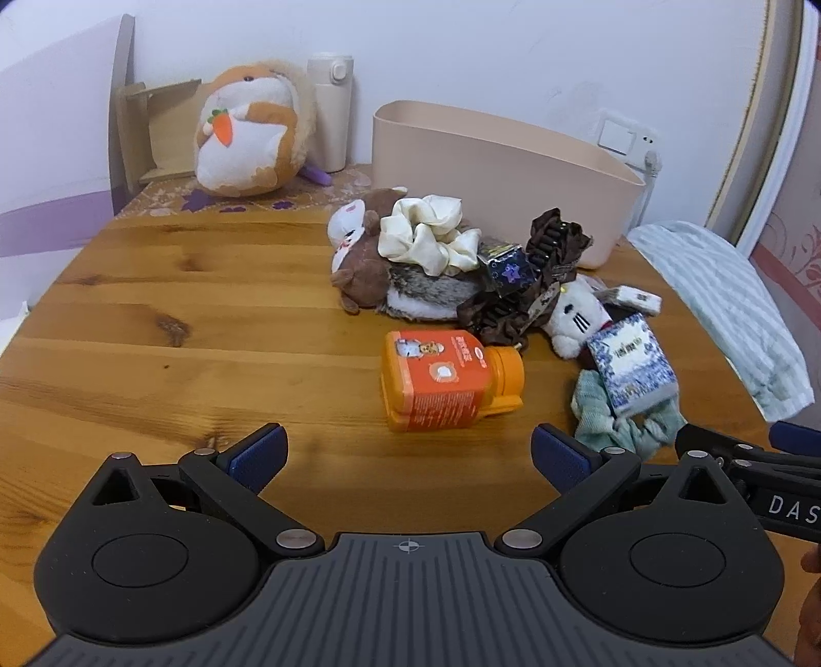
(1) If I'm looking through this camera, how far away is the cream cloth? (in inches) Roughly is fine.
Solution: 10 inches
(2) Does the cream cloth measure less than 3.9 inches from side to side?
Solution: yep
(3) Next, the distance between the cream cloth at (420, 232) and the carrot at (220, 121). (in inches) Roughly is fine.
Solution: 12 inches
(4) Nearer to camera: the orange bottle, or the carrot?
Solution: the orange bottle
